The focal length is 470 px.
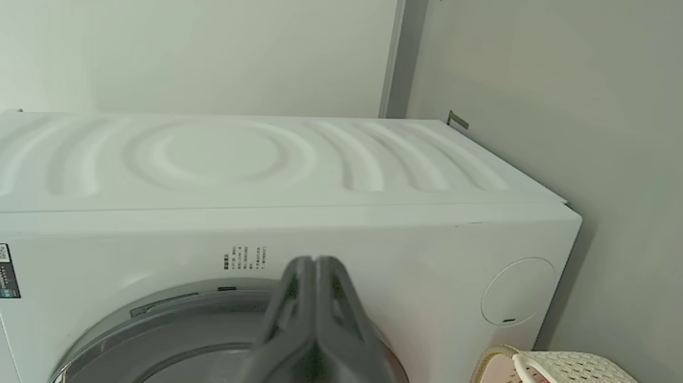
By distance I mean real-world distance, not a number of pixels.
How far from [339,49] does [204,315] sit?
2.497 ft

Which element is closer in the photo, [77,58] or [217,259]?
[217,259]

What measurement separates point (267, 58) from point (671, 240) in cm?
81.0

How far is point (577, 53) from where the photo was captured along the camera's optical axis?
0.551m

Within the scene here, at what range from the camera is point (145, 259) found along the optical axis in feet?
1.404

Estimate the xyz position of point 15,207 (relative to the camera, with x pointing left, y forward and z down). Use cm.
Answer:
(32.3, 43.2, 1.5)

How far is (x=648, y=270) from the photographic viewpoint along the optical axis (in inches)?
17.94

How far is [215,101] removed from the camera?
3.344ft

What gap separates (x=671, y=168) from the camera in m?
0.438

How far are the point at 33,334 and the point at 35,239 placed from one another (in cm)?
11.0

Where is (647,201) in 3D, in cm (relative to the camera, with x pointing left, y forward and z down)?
(-28.0, 46.0, 1.0)

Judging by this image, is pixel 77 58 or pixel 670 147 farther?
pixel 77 58

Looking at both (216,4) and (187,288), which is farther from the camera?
(216,4)

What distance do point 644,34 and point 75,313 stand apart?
1.981 ft

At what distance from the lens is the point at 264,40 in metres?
1.005

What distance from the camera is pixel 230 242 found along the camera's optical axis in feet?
1.402

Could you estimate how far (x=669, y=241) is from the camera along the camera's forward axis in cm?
43.6

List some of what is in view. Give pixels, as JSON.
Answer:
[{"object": "machine", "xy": [222, 163]}]
